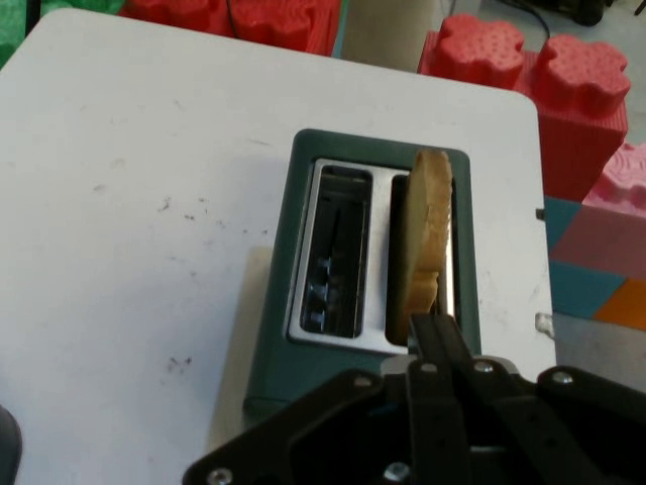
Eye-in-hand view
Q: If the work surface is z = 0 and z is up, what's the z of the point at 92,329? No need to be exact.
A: 0 cm
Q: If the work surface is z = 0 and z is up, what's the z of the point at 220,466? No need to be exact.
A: 34 cm
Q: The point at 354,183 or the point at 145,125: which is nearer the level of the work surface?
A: the point at 145,125
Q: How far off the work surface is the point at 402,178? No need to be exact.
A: 16 cm
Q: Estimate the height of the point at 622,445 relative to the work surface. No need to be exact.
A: 34 cm
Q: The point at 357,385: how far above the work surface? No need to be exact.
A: 33 cm
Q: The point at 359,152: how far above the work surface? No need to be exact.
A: 16 cm
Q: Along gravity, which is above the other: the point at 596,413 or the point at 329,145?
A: the point at 596,413
